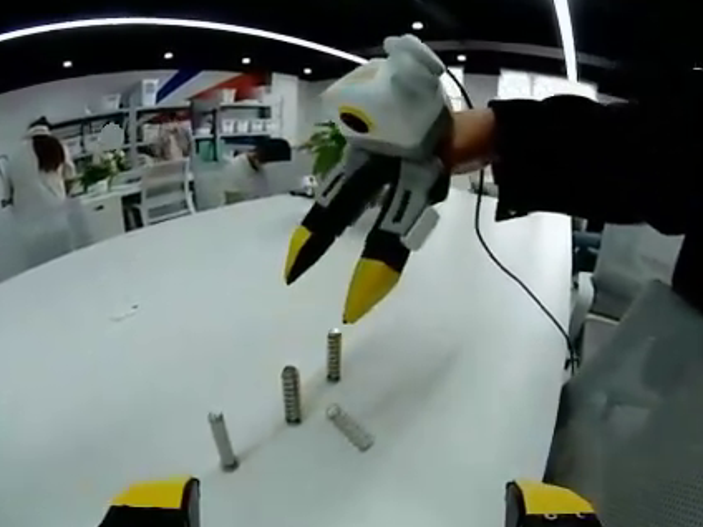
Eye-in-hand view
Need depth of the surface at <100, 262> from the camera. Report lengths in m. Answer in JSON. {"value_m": 0.722}
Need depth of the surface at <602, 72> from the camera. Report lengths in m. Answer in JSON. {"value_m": 3.407}
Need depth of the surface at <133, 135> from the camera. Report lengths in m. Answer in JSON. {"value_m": 4.488}
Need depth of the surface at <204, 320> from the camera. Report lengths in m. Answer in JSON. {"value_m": 0.462}
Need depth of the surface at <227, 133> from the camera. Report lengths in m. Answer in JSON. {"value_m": 5.688}
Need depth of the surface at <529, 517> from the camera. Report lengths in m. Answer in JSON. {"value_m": 0.067}
